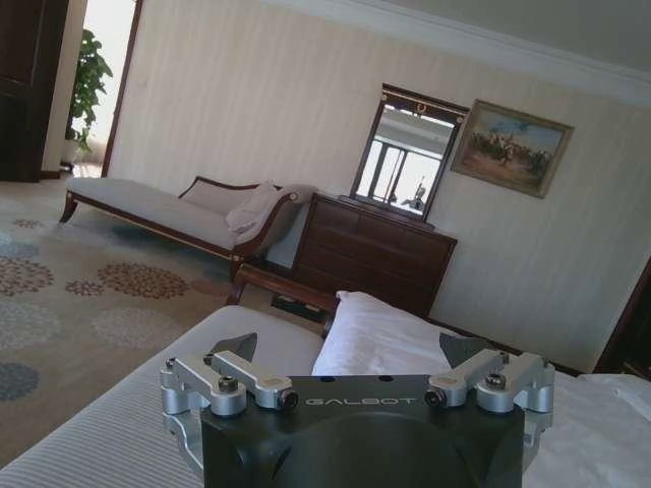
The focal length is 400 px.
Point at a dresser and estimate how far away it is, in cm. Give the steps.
Position in the image: (370, 249)
Edge pixels: (302, 232), (441, 280)
Size in the image = √((441 - 302)² + (280 - 232)²) = 147 px
True size ≈ 114.9 cm
Distance = focal length × true size / size in the image = 400 × 114.9 / 147 = 312.7 cm
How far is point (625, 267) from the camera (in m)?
3.287
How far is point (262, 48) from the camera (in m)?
3.492
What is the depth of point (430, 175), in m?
3.405
